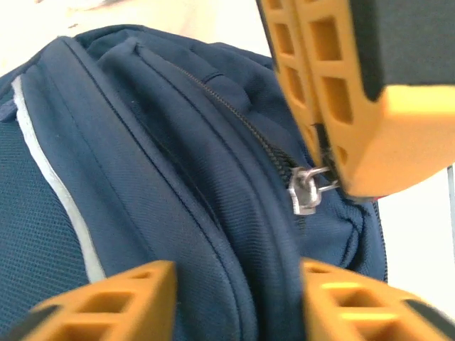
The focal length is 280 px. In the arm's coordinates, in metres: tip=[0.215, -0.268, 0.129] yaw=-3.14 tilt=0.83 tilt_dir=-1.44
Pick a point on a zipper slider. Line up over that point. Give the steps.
Zipper slider: at (303, 190)
Going straight down, the gripper lands at: (230, 273)
Offset right in the image ≈ 0.024 m
Offset up in the image ≈ 0.023 m
Image right, in the arm's axes = (cos(yaw), sin(yaw)) = (cos(-3.14), sin(-3.14)) = (-1.000, -0.002)
Image up, in the arm's axes = (-sin(yaw), cos(yaw)) = (0.002, -1.000)
Move = offset right × image right + offset up × image up = 0.024 × (-1.000, -0.002) + 0.023 × (0.002, -1.000) = (-0.024, -0.023) m
Target = tip + move = (0.215, -0.268) + (-0.024, -0.023) = (0.191, -0.291) m
Length of the move = √((-0.024)² + (-0.023)²) = 0.033 m
Lined up to begin with (within 0.02 m)? 0.033 ≥ 0.02, so no
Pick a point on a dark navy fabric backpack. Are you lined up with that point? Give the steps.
Dark navy fabric backpack: at (152, 143)
Going straight down, the gripper lands at: (230, 273)
Offset right in the image ≈ -0.026 m
Offset up in the image ≈ 0.043 m
Image right, in the arm's axes = (cos(yaw), sin(yaw)) = (cos(-3.14), sin(-3.14)) = (-1.000, -0.002)
Image up, in the arm's axes = (-sin(yaw), cos(yaw)) = (0.002, -1.000)
Move = offset right × image right + offset up × image up = -0.026 × (-1.000, -0.002) + 0.043 × (0.002, -1.000) = (0.026, -0.043) m
Target = tip + move = (0.215, -0.268) + (0.026, -0.043) = (0.241, -0.311) m
Length of the move = √(0.026² + (-0.043)²) = 0.050 m
Lined up (within 0.02 m)? 0.050 ≥ 0.02, so no
